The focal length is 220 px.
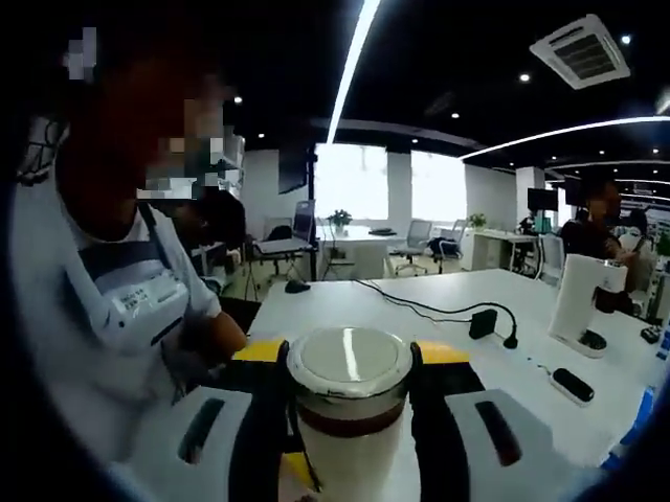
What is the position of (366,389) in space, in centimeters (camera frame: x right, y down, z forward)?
(0.8, 5.4, 6.9)

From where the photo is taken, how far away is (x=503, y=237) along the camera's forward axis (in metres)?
3.006

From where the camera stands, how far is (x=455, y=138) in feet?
13.670

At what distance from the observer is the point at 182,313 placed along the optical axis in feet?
1.095

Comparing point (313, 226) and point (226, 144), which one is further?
point (226, 144)

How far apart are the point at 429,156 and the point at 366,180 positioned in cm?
194.3

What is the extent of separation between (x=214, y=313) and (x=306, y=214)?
88.7cm

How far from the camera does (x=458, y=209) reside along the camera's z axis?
543.1 centimetres

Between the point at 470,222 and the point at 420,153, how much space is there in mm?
2442

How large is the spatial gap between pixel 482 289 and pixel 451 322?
358mm

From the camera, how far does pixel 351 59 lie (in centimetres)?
168.2

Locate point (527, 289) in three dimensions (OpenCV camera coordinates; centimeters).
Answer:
(77.6, 19.5, 69.8)

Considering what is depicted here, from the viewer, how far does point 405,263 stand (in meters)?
3.972

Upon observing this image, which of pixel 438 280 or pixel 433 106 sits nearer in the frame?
pixel 438 280

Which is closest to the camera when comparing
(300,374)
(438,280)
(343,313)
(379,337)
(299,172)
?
(300,374)

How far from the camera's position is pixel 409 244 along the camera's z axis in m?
3.738

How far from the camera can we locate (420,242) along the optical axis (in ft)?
11.751

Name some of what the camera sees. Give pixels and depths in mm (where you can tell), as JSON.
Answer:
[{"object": "black cable", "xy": [424, 306]}, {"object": "round lid", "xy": [348, 362], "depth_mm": 84}]
